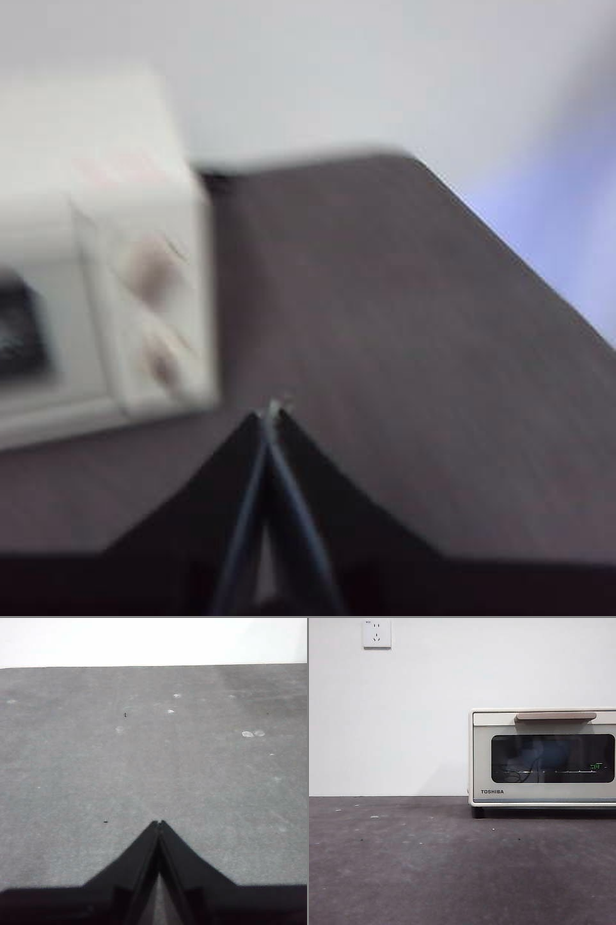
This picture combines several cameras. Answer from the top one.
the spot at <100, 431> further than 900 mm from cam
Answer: No
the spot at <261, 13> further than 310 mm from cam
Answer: Yes
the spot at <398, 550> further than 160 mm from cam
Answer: No
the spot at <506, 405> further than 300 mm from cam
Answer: Yes
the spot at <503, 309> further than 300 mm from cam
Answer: Yes
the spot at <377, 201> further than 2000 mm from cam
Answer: No
